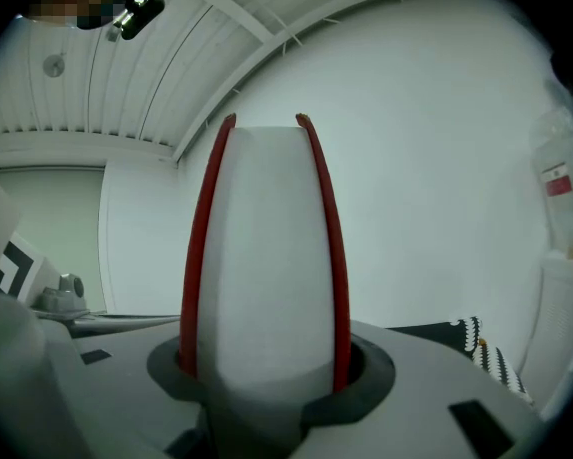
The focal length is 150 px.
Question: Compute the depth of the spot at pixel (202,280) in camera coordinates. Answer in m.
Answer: Roughly 0.057 meters from the viewpoint.

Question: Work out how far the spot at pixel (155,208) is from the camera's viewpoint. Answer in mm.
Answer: 1353 millimeters.

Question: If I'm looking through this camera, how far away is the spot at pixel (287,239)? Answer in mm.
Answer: Around 70 millimeters.

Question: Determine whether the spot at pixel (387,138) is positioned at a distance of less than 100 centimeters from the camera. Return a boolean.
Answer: True

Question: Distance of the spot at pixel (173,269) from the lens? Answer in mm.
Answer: The spot at pixel (173,269) sits about 1322 millimeters away.

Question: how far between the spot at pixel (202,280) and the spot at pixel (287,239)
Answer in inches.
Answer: I'd say 1.7 inches.

